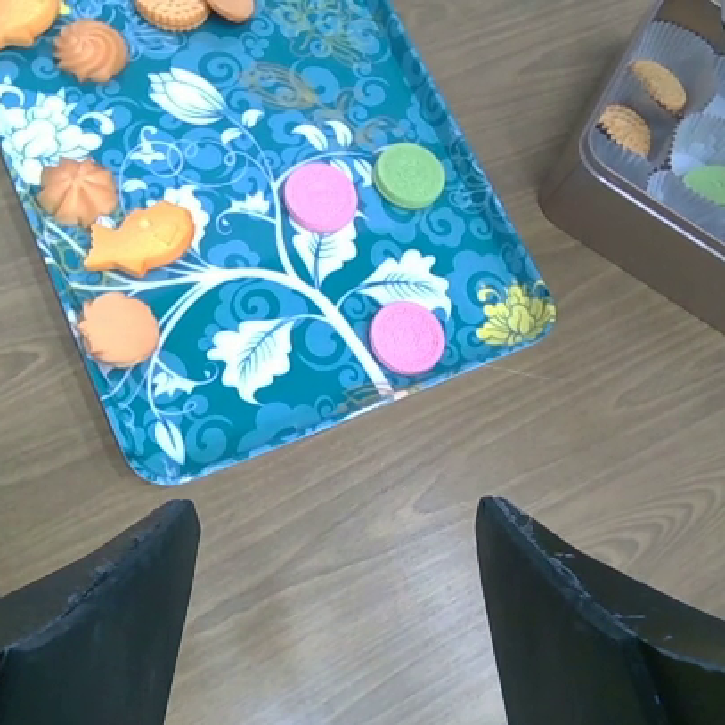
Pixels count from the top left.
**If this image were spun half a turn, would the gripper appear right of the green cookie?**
yes

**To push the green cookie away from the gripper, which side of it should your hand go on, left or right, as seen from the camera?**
left

